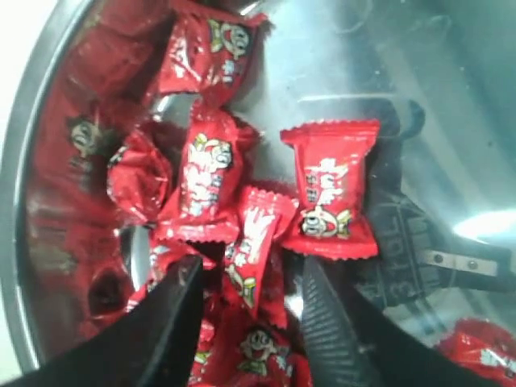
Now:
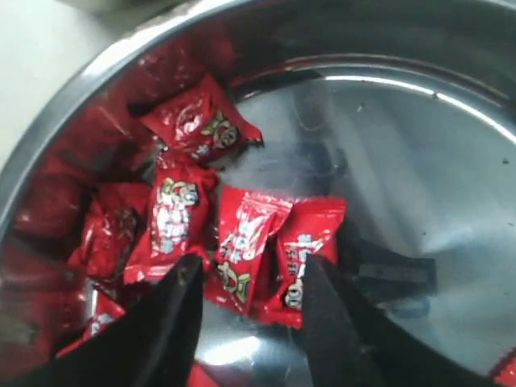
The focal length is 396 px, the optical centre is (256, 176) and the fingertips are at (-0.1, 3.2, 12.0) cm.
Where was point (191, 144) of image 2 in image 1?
[215, 70]
